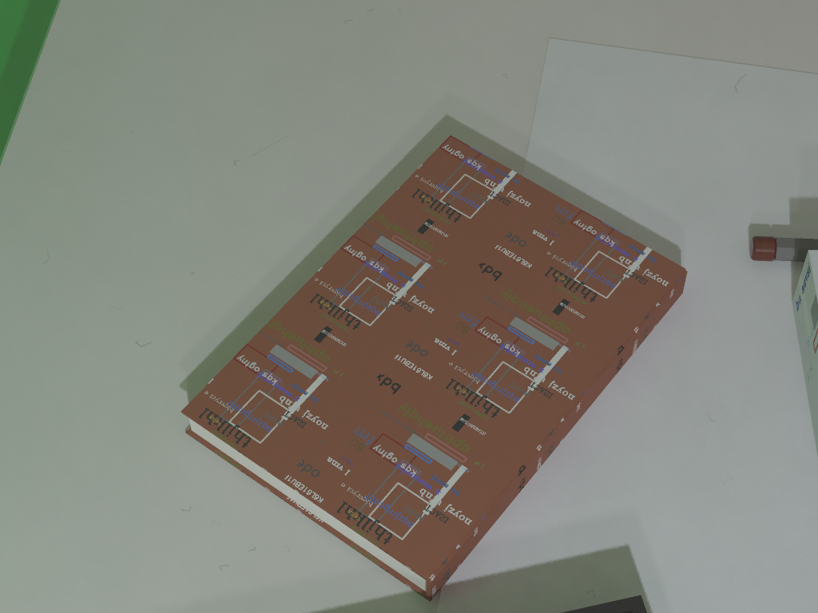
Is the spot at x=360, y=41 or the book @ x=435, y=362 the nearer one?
The book @ x=435, y=362
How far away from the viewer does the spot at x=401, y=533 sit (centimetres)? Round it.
64 cm
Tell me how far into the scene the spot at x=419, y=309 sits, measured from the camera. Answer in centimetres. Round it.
70 cm
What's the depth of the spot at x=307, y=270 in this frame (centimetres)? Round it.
73 cm
